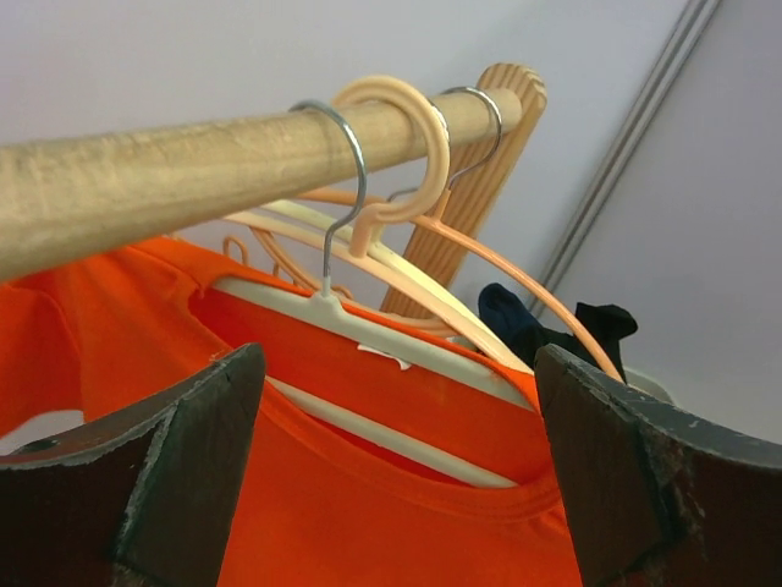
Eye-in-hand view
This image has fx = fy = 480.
<question>To be placed on the wooden rod seen at (82,196), does the t-shirt seen at (102,330) have to go down or up in the frame?</question>
<answer>up</answer>
<question>The t-shirt seen at (102,330) is fixed in place. Closer to the camera or farther from it: which way does the wooden rod seen at (82,196) have to go to reach it?</question>
<answer>farther</answer>
<question>Hey, if someone wanted to slide the t-shirt seen at (102,330) so it lines up with the gripper, would they push it right or left in the photo?</question>
<answer>right</answer>
<question>Which way along the left-right axis of the frame is the wooden rod seen at (82,196) from the hand?</question>
<answer>left</answer>
